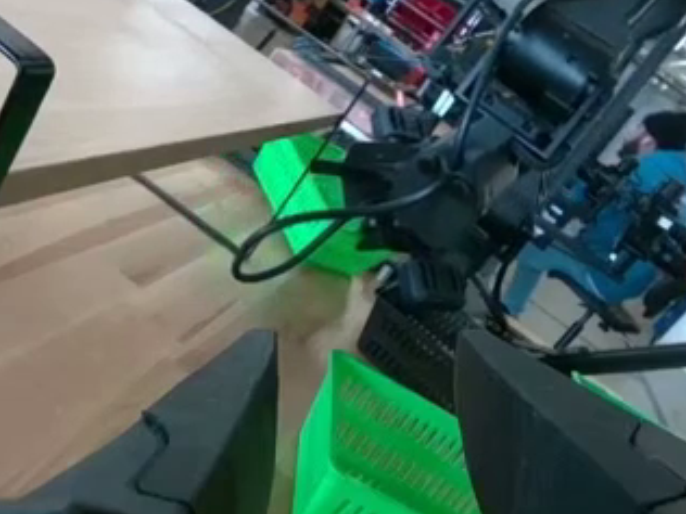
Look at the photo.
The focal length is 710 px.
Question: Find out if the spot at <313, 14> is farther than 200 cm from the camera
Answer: Yes.

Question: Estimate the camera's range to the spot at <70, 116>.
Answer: 22.5 cm.

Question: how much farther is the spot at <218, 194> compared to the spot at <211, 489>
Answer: 62.1 cm.

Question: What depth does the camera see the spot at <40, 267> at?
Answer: 41.0 cm.

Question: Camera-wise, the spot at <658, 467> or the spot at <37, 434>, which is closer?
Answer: The spot at <658, 467>.

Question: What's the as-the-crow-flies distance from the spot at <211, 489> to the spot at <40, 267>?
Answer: 38.8 cm.

